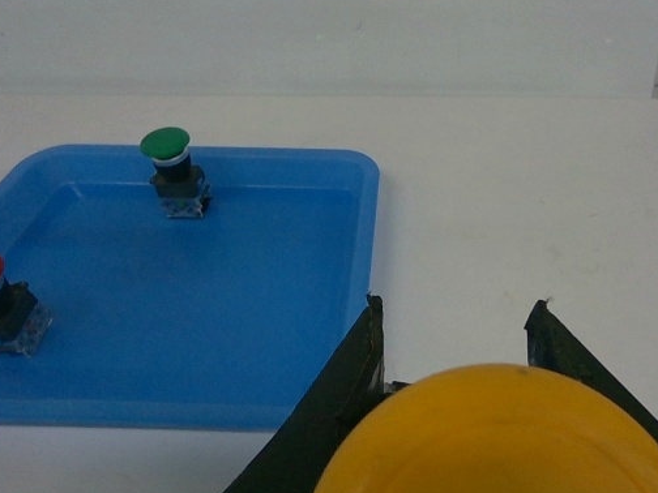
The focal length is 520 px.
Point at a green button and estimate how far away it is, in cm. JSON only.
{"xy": [165, 142], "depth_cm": 41.1}
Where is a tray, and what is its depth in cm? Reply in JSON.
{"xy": [203, 324], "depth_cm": 37.6}
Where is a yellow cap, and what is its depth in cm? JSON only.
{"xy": [495, 434], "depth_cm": 6.5}
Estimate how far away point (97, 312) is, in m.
0.382
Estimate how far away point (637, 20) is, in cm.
60.8
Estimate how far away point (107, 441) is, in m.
0.316
